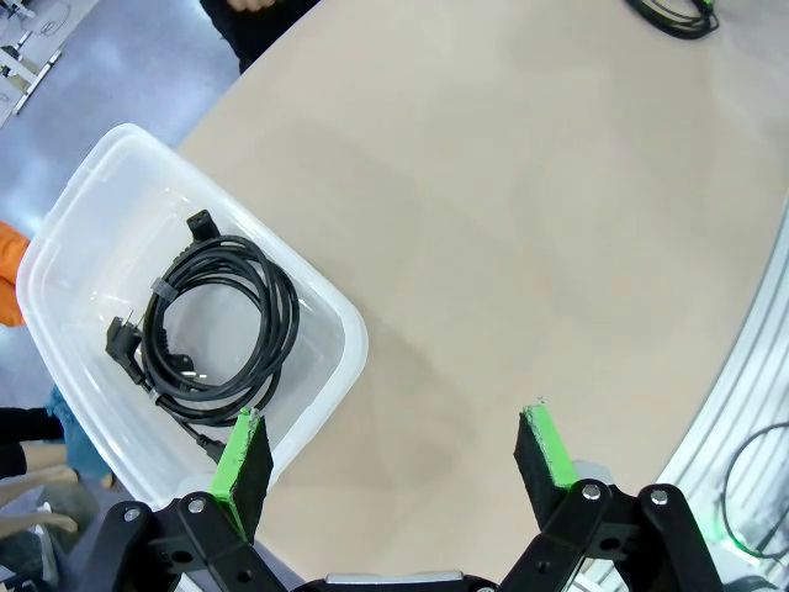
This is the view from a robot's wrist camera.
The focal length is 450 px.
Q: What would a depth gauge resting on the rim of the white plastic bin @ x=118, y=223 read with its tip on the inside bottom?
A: ~4.1 inches
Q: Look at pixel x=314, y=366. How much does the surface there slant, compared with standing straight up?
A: ~89°
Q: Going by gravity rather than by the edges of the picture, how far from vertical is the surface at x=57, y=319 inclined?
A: ~2°
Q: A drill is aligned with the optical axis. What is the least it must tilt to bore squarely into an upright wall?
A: ~75°
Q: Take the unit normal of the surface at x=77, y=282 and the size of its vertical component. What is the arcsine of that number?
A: ~13°
